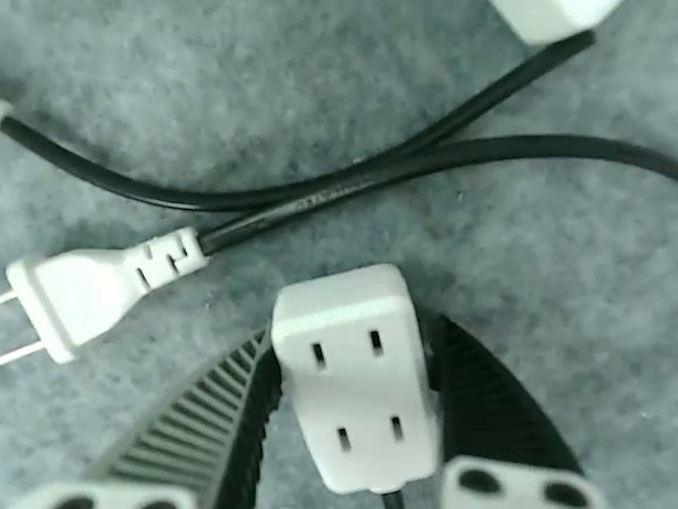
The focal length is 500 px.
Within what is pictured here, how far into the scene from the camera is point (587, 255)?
4.54 inches

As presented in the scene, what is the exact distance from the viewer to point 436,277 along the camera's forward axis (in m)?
0.118

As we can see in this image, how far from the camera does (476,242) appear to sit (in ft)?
0.371

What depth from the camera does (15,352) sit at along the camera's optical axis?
4.88 inches

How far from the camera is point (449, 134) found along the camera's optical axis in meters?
0.099

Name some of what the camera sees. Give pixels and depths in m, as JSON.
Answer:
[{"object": "white socket block", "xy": [357, 395], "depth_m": 0.106}, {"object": "loose plug", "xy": [77, 302], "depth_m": 0.107}]

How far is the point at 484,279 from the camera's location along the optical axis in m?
0.118

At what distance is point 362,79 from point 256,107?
0.071ft

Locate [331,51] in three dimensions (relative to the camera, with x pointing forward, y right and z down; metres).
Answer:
(0.096, -0.001, -0.039)

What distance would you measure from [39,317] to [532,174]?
10.9cm

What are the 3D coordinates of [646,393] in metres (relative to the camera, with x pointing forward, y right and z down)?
(0.136, 0.082, 0.037)

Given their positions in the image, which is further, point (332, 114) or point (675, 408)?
point (675, 408)

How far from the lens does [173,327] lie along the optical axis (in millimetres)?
123

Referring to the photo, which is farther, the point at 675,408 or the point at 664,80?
the point at 675,408

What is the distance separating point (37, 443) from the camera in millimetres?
138

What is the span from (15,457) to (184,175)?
0.101m

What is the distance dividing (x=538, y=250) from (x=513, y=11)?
5.1cm
